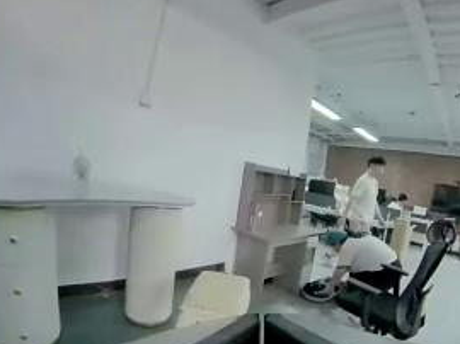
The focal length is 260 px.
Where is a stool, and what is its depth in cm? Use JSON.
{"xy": [213, 297], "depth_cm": 102.3}
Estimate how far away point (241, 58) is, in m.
2.030
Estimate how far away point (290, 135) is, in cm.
266.9
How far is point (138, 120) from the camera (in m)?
1.534
